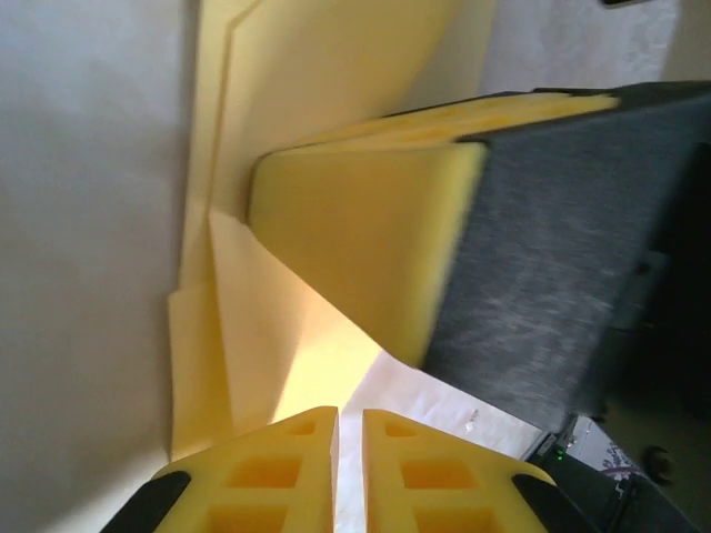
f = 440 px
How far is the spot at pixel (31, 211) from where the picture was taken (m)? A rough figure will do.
Maybe 0.06 m.
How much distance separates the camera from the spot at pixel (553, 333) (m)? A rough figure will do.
The depth is 0.07 m.
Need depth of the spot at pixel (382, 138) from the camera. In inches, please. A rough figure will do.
Roughly 3 in from the viewpoint.
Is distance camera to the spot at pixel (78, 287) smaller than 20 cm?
Yep.
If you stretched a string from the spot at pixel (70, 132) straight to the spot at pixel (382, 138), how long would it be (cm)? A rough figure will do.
Best guess: 5 cm.
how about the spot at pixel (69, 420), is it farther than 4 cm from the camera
Yep.
